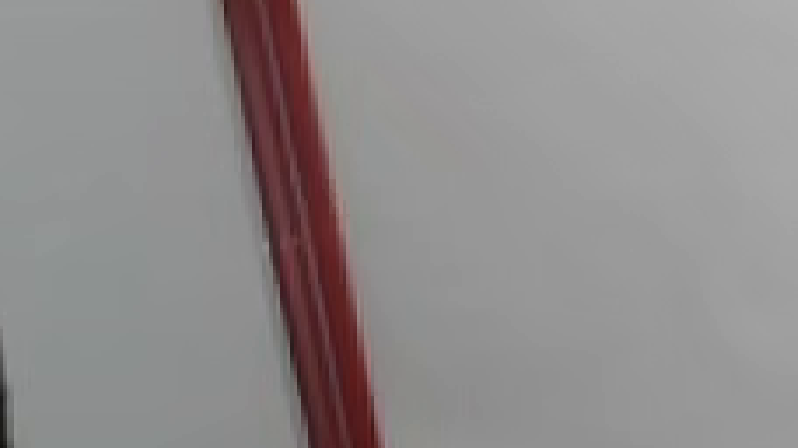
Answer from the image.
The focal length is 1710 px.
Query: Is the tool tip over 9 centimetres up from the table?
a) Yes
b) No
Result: a
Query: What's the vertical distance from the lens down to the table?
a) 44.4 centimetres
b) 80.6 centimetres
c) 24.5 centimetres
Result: c
